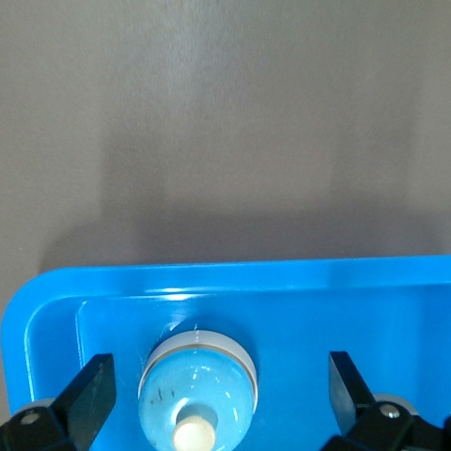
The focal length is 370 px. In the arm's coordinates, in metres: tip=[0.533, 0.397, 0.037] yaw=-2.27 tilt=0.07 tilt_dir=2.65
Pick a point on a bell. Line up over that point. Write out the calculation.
Bell: at (195, 389)
Going straight down, the gripper lands at: (224, 322)
Error right in the picture: about -0.013 m
Error up in the picture: about -0.017 m
Picture right, in the arm's axes = (cos(yaw), sin(yaw)) = (cos(-2.27), sin(-2.27)) = (-0.644, -0.765)
Picture up, in the arm's axes = (-sin(yaw), cos(yaw)) = (0.765, -0.644)
Move = error right * picture right + error up * picture up = -0.013 * (-0.644, -0.765) + (-0.017) * (0.765, -0.644) = (-0.005, 0.021) m
New position = tip + move = (0.533, 0.397) + (-0.005, 0.021) = (0.528, 0.418) m
Distance to move = sqrt((-0.005)^2 + 0.021^2) = 0.022 m
Lined up already (within 0.02 m)? 0.022 >= 0.02, so no
